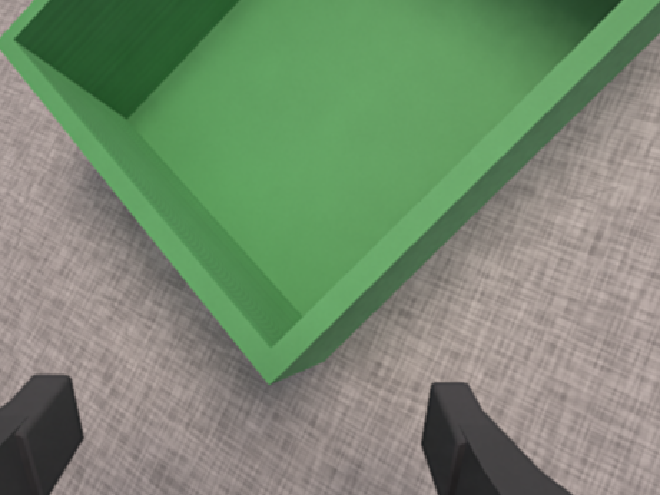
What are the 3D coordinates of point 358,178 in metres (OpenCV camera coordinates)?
(0.012, -0.030, 0.179)

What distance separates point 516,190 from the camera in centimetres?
16.9

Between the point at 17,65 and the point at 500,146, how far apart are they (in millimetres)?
168

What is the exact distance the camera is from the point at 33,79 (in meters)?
0.14

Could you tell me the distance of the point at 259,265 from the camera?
181 mm

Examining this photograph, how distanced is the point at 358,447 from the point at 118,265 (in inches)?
5.51

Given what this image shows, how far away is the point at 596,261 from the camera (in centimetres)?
15.9

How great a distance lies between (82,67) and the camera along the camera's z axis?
173mm

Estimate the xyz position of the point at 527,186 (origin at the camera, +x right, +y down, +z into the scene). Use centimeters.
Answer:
(7.7, -2.4, 16.8)

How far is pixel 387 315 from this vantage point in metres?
0.17

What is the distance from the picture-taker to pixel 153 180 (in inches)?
5.89

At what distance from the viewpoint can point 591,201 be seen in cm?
16.3
